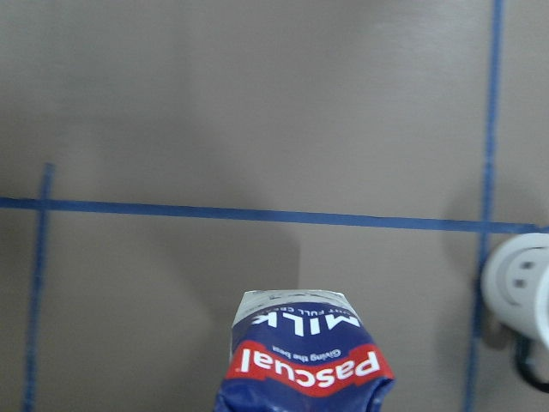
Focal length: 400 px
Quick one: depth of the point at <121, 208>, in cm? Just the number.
36.6
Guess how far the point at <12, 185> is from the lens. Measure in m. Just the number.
0.368
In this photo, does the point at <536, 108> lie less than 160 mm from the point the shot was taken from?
no
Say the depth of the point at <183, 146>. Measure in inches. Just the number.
14.5
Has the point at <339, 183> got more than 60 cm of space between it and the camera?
no
